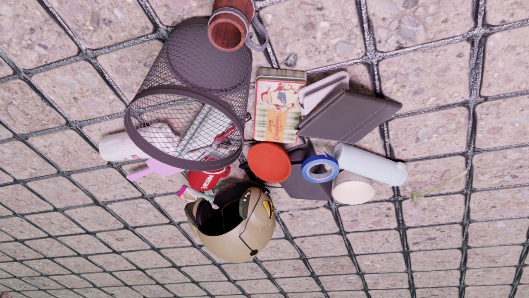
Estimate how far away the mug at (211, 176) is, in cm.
108.8
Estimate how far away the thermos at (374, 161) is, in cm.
101.0
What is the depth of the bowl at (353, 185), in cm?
108.5
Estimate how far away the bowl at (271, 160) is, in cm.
98.7
